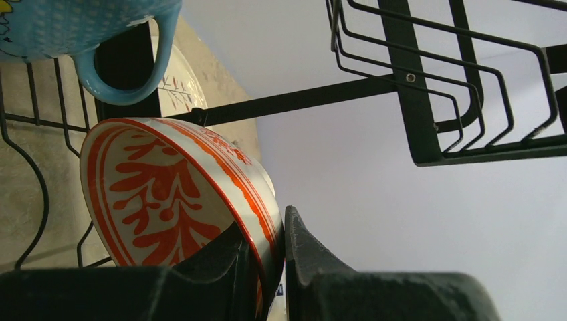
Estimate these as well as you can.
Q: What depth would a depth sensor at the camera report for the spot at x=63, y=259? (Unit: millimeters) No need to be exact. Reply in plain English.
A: 187 mm, roughly.
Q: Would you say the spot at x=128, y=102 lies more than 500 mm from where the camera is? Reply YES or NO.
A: NO
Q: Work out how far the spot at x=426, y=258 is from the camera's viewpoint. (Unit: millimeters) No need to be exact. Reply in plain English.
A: That's 896 mm.
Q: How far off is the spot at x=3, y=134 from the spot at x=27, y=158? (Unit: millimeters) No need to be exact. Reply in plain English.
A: 17 mm
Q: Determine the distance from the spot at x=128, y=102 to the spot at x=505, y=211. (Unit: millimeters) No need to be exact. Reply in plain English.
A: I get 1057 mm.
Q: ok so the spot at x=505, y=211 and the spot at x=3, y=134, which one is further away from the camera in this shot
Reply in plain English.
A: The spot at x=505, y=211 is farther.
